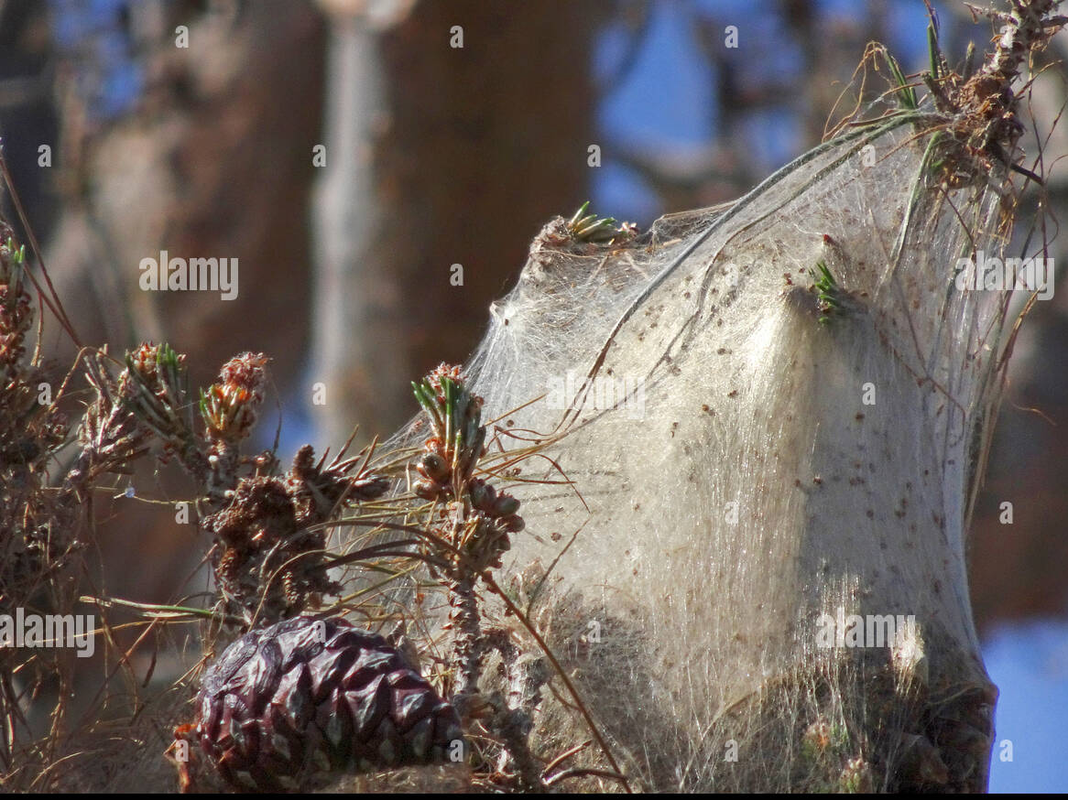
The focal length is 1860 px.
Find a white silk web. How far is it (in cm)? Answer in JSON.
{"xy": [757, 470], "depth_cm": 54.7}
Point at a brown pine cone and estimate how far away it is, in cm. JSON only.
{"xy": [314, 708], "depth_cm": 45.6}
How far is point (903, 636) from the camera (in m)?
0.524
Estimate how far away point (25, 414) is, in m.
0.534
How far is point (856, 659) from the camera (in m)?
0.514
